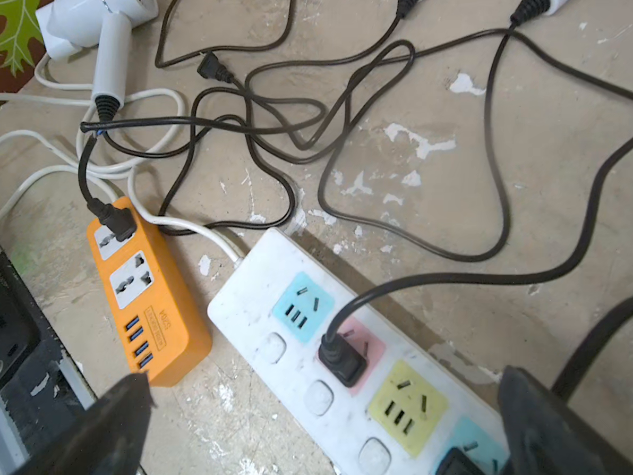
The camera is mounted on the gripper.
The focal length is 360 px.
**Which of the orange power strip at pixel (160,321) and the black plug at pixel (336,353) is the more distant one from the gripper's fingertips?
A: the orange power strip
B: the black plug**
A

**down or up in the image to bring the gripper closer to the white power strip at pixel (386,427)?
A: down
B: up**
A

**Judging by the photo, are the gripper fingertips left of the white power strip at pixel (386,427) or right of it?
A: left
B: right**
A

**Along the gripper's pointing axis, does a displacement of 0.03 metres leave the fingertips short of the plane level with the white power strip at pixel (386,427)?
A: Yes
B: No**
A

